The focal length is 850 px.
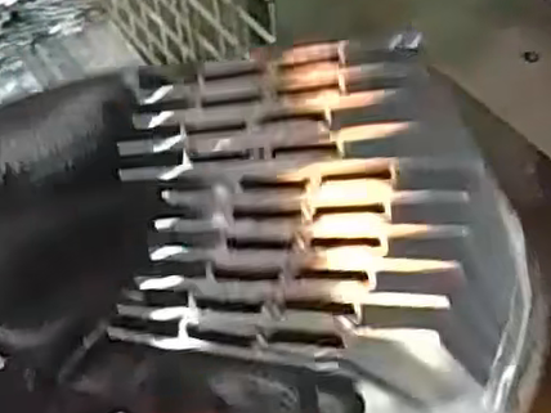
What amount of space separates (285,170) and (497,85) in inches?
14.58

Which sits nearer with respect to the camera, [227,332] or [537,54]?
[227,332]

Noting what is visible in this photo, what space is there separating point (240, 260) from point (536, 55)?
40.3cm

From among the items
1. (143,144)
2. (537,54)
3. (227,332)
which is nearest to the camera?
(227,332)

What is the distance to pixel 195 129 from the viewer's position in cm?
23.1

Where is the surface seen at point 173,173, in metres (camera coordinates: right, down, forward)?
(-0.028, -0.009, 0.230)

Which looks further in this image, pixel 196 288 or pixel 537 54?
pixel 537 54

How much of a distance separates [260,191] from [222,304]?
0.102 feet

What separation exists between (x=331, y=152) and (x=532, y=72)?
37.7 centimetres

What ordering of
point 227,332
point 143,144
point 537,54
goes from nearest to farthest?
point 227,332 < point 143,144 < point 537,54

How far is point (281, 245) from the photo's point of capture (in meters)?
0.213

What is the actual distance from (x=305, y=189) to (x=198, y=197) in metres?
0.030

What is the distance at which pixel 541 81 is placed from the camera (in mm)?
549

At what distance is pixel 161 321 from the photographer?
0.213 metres

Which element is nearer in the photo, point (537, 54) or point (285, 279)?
point (285, 279)

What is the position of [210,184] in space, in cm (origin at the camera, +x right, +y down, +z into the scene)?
(-1.7, -0.6, 22.5)

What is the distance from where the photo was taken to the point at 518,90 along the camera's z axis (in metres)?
0.549

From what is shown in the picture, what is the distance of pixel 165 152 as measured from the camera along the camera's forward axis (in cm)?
23.3

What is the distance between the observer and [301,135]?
21.9cm

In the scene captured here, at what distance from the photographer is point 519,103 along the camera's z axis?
0.543 meters

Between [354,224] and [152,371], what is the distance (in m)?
0.065

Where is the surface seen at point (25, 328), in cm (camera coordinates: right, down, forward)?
(-6.6, 3.2, 22.2)

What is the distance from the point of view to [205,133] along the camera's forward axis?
0.754 feet
